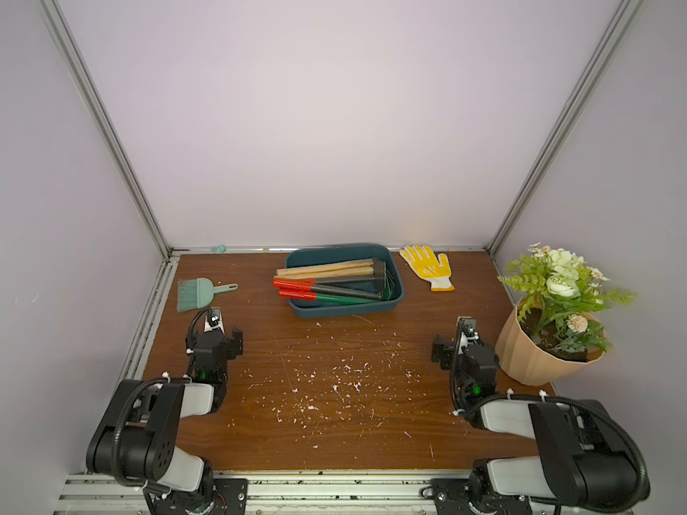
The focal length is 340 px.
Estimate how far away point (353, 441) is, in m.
0.824
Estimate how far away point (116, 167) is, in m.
0.976
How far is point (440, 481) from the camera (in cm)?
76.0
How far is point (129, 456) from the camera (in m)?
0.439
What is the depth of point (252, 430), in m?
0.848
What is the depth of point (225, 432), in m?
0.844
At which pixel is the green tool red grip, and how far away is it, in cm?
(290, 295), 99.5 cm
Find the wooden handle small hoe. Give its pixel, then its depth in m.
(378, 268), 1.135 m
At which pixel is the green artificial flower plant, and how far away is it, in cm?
(561, 303), 74.4 cm
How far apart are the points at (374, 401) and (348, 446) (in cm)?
13.2
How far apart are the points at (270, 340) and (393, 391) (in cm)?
36.9
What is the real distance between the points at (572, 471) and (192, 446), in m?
0.753
